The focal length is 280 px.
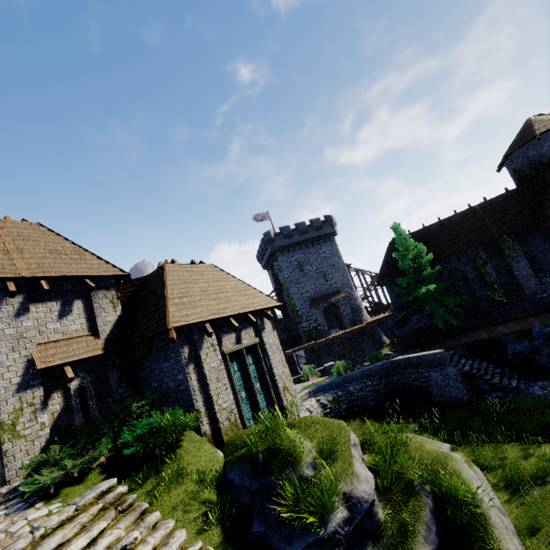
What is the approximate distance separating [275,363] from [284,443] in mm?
6548

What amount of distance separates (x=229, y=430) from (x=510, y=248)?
2349 cm

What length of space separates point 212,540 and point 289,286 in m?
34.4

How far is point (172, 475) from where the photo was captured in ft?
22.9

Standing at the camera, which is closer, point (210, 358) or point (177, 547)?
point (177, 547)

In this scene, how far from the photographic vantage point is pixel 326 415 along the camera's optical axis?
1600 centimetres

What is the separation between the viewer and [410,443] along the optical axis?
7.63m

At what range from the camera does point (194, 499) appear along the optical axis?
6.67 meters

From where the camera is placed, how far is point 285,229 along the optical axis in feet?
134

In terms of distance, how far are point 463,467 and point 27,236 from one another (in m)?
15.8

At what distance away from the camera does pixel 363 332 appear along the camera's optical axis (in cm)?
3694

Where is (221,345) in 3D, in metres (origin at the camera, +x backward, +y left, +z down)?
(-11.16, 2.18, 2.88)

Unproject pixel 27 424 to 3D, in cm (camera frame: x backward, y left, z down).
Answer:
(-797, 718, 435)

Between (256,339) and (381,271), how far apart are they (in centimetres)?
1731

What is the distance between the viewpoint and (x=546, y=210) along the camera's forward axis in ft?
60.0

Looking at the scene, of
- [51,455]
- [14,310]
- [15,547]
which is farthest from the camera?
[14,310]

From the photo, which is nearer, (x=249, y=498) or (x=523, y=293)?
(x=249, y=498)

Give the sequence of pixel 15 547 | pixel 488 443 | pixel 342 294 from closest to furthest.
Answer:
pixel 15 547, pixel 488 443, pixel 342 294

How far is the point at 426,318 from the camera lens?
20.9 meters

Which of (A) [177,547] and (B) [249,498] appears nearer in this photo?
(A) [177,547]

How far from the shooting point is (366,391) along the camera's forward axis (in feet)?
54.6

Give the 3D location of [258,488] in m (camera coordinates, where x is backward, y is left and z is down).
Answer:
(-6.34, 0.39, 4.92)

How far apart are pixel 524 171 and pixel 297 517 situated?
28014 millimetres
